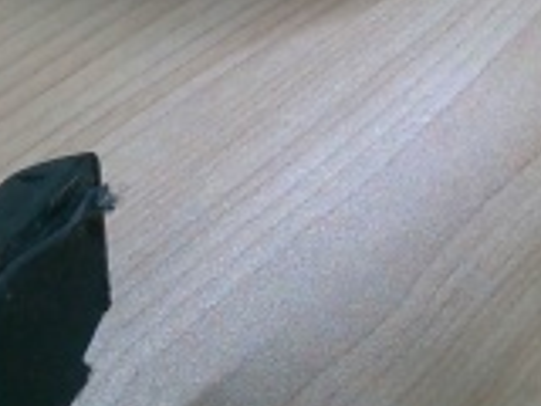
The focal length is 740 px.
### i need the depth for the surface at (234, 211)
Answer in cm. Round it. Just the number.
14

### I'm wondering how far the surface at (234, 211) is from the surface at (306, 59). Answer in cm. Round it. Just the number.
4

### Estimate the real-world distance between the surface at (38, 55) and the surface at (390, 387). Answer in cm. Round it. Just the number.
11

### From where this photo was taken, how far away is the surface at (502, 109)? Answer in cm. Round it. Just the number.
15

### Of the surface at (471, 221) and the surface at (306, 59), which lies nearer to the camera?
surface at (471, 221)

